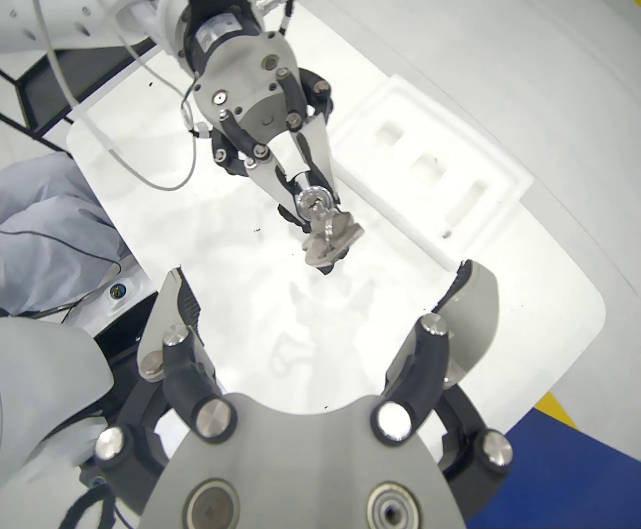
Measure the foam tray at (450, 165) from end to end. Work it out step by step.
Physical size ≈ 31.5 cm
Endpoints: (353, 109), (496, 228)
Size in pixels = sqrt((496 - 353)^2 + (228 - 109)^2) = 186 px
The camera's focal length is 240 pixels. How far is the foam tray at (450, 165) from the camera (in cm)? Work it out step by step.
Depth = focal length * physical size / size in pixels = 240 * 31.5 / 186 = 40.6 cm
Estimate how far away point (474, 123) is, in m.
1.06
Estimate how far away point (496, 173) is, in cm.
39.1
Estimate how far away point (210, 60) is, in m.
0.15
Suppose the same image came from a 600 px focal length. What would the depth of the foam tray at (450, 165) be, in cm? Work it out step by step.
Depth = focal length * physical size / size in pixels = 600 * 31.5 / 186 = 101.6 cm
